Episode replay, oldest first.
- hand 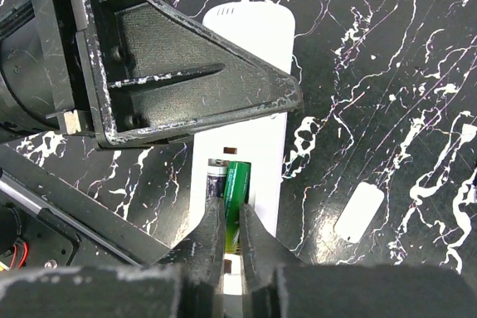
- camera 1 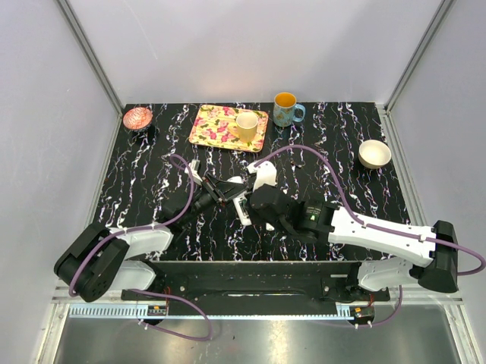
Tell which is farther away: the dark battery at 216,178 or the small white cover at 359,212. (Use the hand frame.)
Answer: small white cover
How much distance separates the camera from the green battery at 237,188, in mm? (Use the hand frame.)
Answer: 150
